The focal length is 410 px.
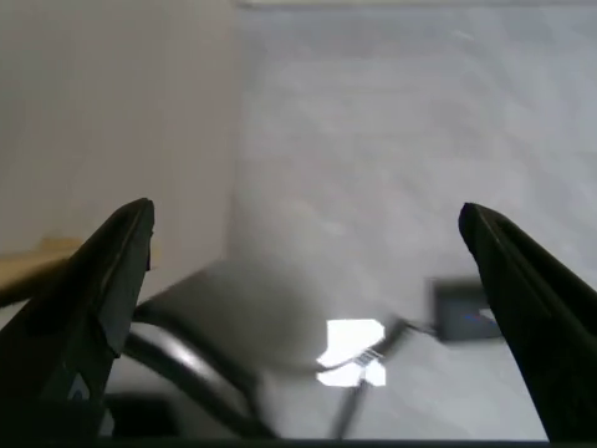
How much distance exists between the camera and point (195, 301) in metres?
0.75

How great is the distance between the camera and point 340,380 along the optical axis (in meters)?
0.78

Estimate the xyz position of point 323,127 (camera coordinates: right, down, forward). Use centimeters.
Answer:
(4.7, -17.8, 75.2)

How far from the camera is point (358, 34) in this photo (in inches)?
29.95

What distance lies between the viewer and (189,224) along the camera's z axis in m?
0.74

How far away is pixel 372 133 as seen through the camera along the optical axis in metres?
0.76

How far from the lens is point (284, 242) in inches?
29.62

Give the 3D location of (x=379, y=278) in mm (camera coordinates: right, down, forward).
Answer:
(151, 101, 762)

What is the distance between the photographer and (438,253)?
0.77 m

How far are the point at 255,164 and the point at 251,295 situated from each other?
24.3 cm

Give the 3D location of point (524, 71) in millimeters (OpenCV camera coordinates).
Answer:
(434, -294, 794)

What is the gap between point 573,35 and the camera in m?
0.80

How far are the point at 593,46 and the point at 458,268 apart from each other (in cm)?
51.2

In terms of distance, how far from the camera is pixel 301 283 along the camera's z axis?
75.9 cm

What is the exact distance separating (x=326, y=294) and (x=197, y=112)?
0.41m

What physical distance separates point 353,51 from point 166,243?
500mm

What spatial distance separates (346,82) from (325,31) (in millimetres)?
103

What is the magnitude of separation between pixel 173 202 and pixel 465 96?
1.918 feet
